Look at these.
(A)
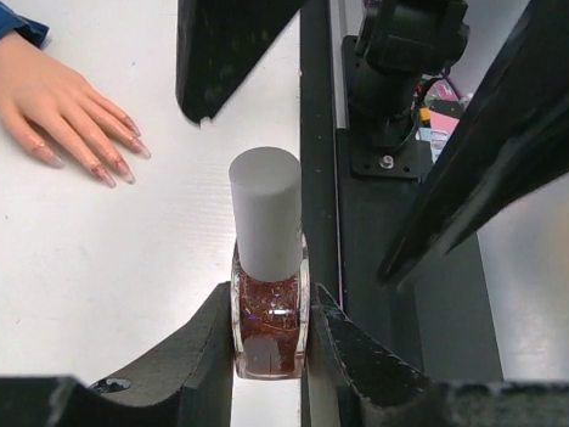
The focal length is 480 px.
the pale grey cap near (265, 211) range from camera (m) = 0.105
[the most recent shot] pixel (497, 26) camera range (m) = 0.618
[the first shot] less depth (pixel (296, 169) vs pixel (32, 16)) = pixel (296, 169)
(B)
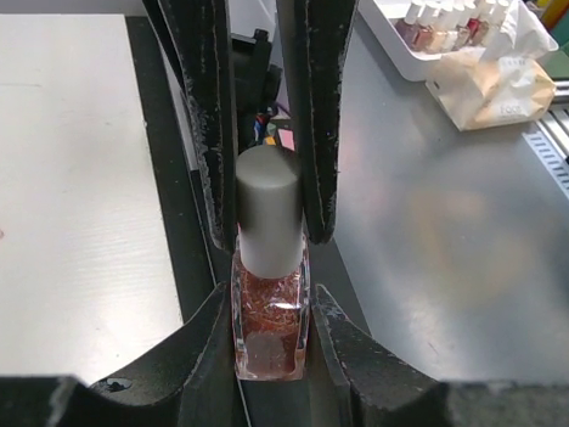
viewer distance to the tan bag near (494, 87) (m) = 0.616
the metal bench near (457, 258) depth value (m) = 0.518
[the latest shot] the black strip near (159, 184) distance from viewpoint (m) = 0.504
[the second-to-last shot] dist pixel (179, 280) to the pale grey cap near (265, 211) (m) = 0.311
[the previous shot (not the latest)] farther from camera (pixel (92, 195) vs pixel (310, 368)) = pixel (92, 195)
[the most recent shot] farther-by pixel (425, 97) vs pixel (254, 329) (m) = 0.550
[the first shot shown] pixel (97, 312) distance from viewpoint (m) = 0.376
